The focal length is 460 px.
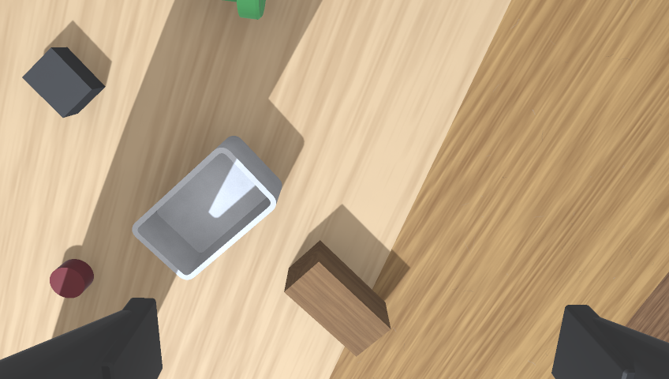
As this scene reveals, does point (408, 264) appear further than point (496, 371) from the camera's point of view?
No

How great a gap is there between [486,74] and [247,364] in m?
0.319

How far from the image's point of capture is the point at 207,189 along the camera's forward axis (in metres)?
0.363

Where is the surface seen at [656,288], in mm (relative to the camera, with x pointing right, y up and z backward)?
(773, -237, -1105)

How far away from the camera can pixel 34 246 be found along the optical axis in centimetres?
38.0

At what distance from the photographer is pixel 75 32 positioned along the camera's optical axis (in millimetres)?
329

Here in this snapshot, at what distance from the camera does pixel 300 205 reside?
0.370m

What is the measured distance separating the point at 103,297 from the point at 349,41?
29.5cm

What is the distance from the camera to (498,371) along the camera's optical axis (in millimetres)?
423

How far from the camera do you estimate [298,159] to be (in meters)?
0.359

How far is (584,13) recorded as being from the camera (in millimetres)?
329

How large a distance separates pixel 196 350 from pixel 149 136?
7.66 inches

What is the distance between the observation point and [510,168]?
364 mm

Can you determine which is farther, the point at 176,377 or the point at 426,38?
the point at 176,377

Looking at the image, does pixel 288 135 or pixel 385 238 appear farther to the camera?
pixel 385 238

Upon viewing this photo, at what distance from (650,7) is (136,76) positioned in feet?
1.224

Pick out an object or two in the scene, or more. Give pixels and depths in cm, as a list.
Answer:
- tray [210, 208]: 36.8 cm
- block [337, 298]: 35.2 cm
- cap [71, 278]: 37.2 cm

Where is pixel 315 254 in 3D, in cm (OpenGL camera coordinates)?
(-1.4, -5.1, -36.0)
